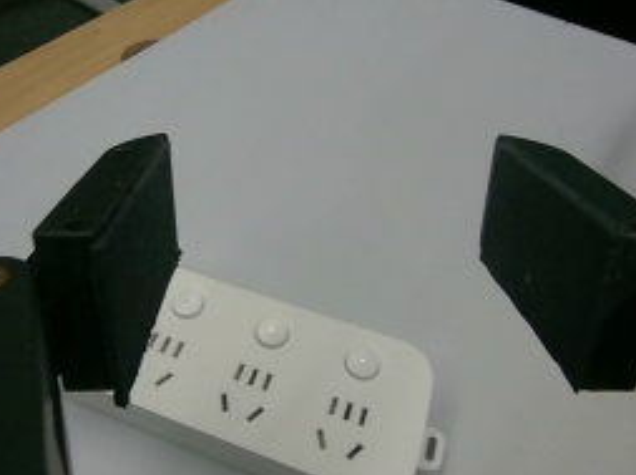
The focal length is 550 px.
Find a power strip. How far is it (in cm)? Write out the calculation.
Pixel: (275, 388)
Opposite edges: (243, 468), (296, 308)
Size in the image = sqrt((296 - 243)^2 + (468 - 308)^2) = 169 px
Real size: about 7.1 cm
Depth = focal length * real size / size in the image = 550 * 7.1 / 169 = 23.1 cm
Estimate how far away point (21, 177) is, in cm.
35.1
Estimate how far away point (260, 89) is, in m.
0.410
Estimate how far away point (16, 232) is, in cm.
32.2
